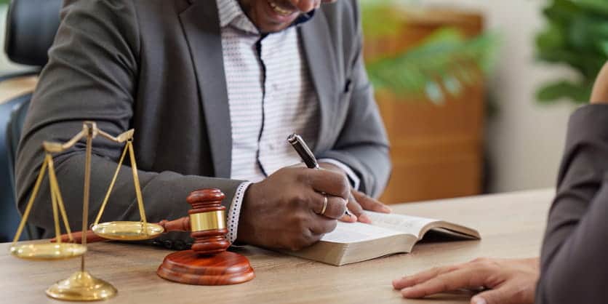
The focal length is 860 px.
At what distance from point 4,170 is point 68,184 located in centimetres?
57

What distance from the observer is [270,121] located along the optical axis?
1.90 metres

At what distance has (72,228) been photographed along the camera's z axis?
1.52m

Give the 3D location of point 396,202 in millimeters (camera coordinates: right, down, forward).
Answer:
(499, 274, 4676)

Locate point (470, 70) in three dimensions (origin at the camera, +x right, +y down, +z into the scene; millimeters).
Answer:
(864, -424, 4465)

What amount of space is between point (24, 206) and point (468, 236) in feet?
2.64

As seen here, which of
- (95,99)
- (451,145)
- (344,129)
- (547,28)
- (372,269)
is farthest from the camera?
(451,145)

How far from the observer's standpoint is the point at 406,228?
1473 mm

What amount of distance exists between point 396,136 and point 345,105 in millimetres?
2634

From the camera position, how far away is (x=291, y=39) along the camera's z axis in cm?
195

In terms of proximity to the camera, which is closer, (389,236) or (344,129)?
(389,236)

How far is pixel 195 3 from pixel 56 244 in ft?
2.83

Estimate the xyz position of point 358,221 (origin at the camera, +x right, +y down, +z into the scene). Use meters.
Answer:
(0.10, 0.12, 1.53)

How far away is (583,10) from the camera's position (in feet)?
12.6

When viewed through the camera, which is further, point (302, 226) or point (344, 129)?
point (344, 129)

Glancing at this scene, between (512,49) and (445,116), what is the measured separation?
1.76ft

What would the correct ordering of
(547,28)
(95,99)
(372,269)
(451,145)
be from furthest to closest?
(451,145) > (547,28) > (95,99) > (372,269)

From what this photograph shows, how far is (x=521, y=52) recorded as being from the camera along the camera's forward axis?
479 centimetres

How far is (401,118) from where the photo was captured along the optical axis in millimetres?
4660

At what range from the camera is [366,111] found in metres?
2.13

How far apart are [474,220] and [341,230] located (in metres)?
0.39

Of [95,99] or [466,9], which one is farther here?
[466,9]

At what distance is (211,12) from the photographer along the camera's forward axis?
5.79 ft
